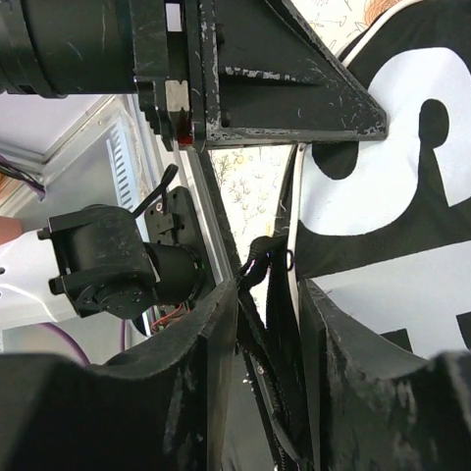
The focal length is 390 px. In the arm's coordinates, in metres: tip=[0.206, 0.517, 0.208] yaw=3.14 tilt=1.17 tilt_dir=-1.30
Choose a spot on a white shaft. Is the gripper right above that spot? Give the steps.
White shaft: at (1, 288)
Going straight down, the gripper lands at: (280, 291)
Error right in the picture ≈ -0.226 m
Error up in the picture ≈ 0.013 m
Picture right, in the arm's axes = (cos(yaw), sin(yaw)) = (cos(3.14), sin(3.14)) = (-1.000, 0.002)
Picture up, in the arm's axes = (-sin(yaw), cos(yaw)) = (-0.002, -1.000)
Move = error right × picture right + error up × picture up = -0.226 × (-1.000, 0.002) + 0.013 × (-0.002, -1.000) = (0.226, -0.013) m
New position = tip + move = (0.206, 0.517) + (0.226, -0.013) = (0.432, 0.504) m
Distance to move = √(0.226² + (-0.013)²) = 0.226 m
Lined up (within 0.02 m)? 0.226 ≥ 0.02, so no
